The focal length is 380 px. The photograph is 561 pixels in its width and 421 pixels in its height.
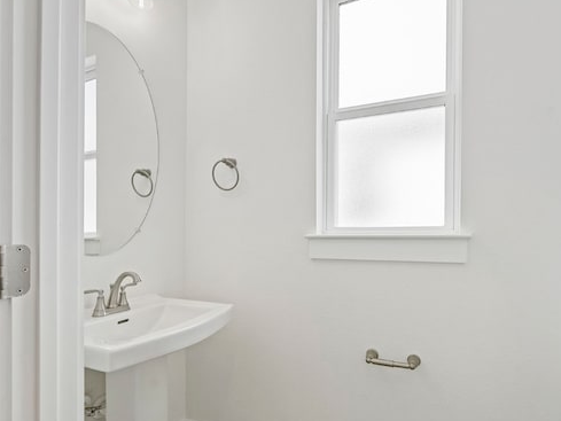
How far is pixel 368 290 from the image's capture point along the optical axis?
1.55 m

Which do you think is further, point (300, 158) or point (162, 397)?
point (300, 158)

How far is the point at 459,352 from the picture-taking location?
1.38 m

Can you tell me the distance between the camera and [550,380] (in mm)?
1245

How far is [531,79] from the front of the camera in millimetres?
1293

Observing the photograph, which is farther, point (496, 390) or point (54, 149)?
point (496, 390)

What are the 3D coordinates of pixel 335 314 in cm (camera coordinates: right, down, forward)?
(23, 44, 162)

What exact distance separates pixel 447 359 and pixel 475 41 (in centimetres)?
117

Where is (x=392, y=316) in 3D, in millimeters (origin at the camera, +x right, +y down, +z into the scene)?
(446, 418, 1502)

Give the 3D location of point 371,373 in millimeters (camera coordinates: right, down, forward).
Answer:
(368, 660, 1538)

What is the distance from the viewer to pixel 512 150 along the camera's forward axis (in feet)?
4.33

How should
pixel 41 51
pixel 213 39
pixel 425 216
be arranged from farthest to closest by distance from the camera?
pixel 213 39 → pixel 425 216 → pixel 41 51

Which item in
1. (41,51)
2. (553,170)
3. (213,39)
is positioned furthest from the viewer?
(213,39)

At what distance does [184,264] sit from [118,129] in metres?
0.74

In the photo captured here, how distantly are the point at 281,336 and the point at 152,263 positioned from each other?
0.69 metres

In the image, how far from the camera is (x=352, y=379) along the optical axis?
1575 mm

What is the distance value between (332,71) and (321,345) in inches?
48.4

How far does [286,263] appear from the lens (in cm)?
173

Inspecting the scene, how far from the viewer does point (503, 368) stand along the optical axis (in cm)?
131

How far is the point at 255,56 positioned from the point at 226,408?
5.56ft

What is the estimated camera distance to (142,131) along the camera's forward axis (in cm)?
177

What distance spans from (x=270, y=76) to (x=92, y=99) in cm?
76
